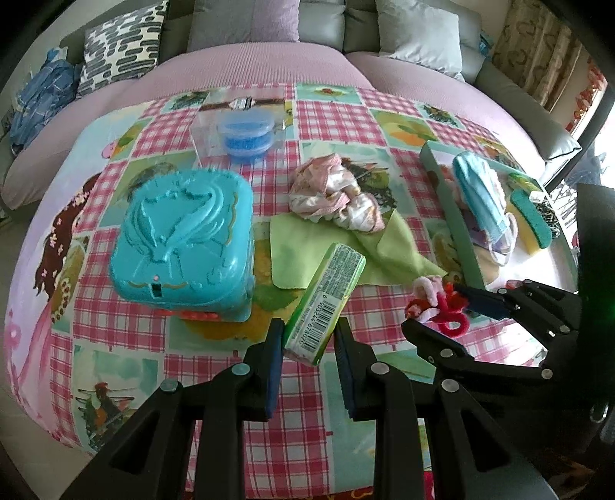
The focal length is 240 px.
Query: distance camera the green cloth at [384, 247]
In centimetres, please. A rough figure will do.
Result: approximately 19 cm
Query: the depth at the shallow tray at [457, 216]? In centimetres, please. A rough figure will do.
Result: approximately 21 cm
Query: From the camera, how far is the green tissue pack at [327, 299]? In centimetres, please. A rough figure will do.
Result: approximately 11 cm
